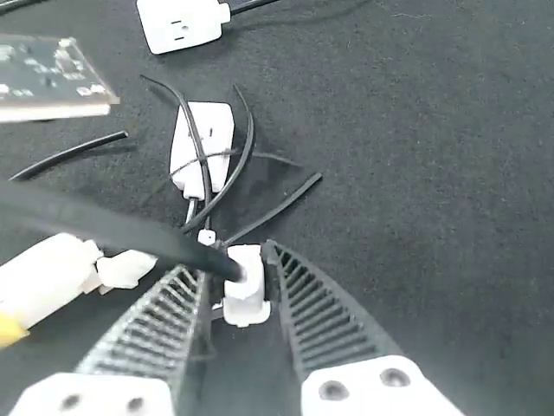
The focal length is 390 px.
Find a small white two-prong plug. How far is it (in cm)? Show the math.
Location: (247, 306)
Endpoints: (224, 289), (264, 282)
Apparent size = sqrt((264 - 224)^2 + (289 - 282)^2) = 41 px
Real size: about 1.2 cm
Distance from the camera = focal length * real size / apparent size = 390 * 1.2 / 41 = 11.4 cm
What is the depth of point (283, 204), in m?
0.22
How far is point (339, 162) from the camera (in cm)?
23.3
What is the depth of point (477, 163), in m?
0.23
